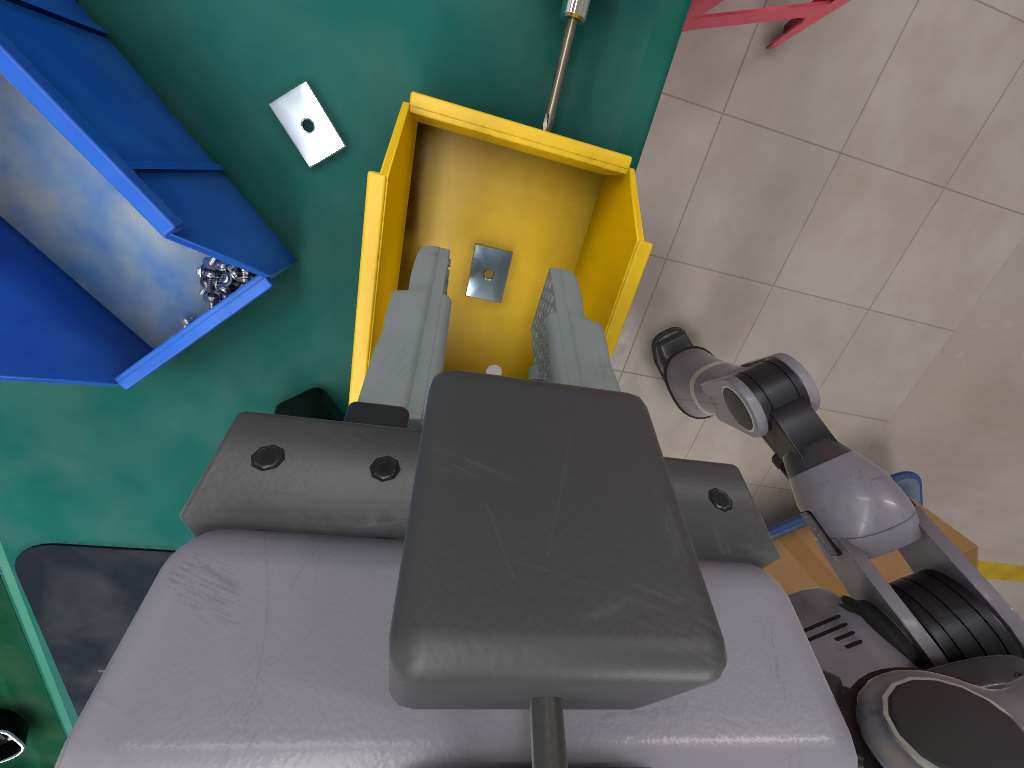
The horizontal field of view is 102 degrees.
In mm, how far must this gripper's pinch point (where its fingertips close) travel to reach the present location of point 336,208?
102

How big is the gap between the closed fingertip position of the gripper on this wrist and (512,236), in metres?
0.069

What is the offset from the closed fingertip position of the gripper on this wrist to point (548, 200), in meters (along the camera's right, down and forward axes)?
(0.025, -0.055, 0.050)

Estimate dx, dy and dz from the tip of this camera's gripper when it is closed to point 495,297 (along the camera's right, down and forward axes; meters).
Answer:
(-0.002, -0.011, 0.066)

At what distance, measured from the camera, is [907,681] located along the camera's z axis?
15.9 centimetres

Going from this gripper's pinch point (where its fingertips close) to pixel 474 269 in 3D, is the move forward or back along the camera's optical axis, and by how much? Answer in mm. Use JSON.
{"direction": "forward", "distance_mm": 58}

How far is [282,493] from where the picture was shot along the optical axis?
6.2 centimetres

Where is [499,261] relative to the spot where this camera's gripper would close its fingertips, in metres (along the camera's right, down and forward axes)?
(0.000, -0.028, 0.057)

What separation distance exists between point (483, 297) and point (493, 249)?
0.025 m

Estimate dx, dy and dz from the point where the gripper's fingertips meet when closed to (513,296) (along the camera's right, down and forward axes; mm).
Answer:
(8, -13, 69)

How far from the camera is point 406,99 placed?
18.2 centimetres

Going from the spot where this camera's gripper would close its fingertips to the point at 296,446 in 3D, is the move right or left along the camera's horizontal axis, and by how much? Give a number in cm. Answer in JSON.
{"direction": "left", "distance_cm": 2.8}

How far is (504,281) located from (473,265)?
0.018 meters

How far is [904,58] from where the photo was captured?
0.850 m

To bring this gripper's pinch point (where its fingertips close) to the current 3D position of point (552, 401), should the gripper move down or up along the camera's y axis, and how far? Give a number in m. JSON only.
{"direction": "down", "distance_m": 0.037}

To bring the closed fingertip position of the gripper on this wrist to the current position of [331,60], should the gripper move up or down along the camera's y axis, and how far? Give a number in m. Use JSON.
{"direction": "up", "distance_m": 0.101}

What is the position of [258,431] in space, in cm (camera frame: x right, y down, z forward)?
(-4.1, 0.8, 6.8)

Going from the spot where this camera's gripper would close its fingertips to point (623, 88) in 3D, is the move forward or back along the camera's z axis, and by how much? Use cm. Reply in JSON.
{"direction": "forward", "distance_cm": 3.4}

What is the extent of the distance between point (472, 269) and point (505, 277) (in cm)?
1.7

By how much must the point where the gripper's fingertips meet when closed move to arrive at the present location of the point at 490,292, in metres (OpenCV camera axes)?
(-0.005, -0.014, 0.064)
